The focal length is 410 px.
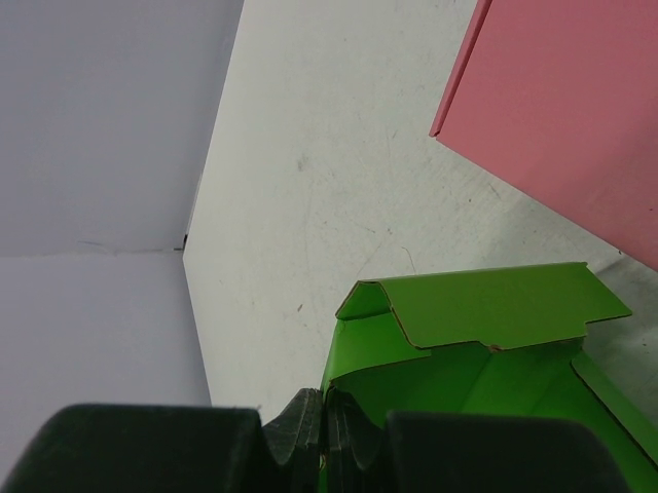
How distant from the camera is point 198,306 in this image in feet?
2.44

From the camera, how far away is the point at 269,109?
1.390 feet

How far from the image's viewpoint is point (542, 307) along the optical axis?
12.2 cm

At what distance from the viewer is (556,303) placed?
0.12 metres

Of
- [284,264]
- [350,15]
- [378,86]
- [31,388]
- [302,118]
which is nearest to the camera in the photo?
[378,86]

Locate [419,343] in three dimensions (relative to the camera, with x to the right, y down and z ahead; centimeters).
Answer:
(2.4, 2.6, 10.5)

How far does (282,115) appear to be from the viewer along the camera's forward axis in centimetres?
39.8

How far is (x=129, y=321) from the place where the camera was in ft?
2.42

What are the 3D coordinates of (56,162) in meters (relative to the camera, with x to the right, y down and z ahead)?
(-0.403, -0.122, 0.595)

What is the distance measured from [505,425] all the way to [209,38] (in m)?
0.60

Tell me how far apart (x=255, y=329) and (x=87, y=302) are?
1.416 ft

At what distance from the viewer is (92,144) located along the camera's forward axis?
0.59 meters

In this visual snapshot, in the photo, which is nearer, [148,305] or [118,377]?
[118,377]

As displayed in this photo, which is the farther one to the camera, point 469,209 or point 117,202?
point 117,202

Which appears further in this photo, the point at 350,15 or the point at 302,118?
the point at 302,118

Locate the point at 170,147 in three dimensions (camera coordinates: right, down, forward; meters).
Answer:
(-0.254, -0.158, 0.652)

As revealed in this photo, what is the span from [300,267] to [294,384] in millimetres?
116

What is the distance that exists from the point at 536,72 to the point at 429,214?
0.10 metres

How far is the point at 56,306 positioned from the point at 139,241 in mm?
185

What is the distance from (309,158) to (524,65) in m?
0.22

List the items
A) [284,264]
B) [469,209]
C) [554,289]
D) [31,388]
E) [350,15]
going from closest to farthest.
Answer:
[554,289] → [469,209] → [350,15] → [284,264] → [31,388]

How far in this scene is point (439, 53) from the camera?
0.709 ft

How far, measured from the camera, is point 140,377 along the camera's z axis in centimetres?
68.9
